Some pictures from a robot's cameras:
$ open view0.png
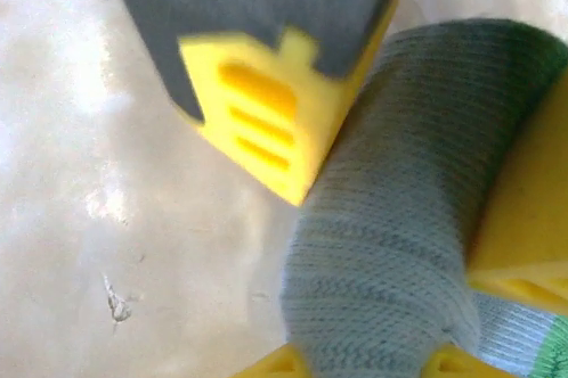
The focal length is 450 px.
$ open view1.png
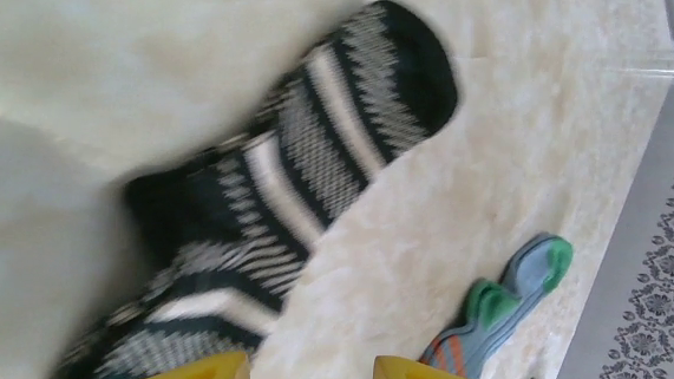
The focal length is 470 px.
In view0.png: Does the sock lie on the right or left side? right
